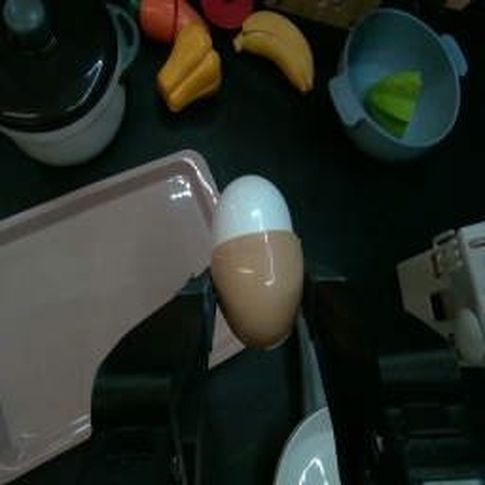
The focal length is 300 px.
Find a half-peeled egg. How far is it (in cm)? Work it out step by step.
Position in the image: (258, 260)
Opposite edges: (211, 261), (302, 261)
Size in the image = 302 - 211 = 91 px
Actual size ≈ 3.7 cm
Distance from the camera = focal length * actual size / size in the image = 300 * 3.7 / 91 = 12.2 cm
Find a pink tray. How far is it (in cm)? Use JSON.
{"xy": [107, 256], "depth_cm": 25.3}
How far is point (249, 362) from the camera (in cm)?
25.1
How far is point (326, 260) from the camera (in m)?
0.280
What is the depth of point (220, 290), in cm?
11.9
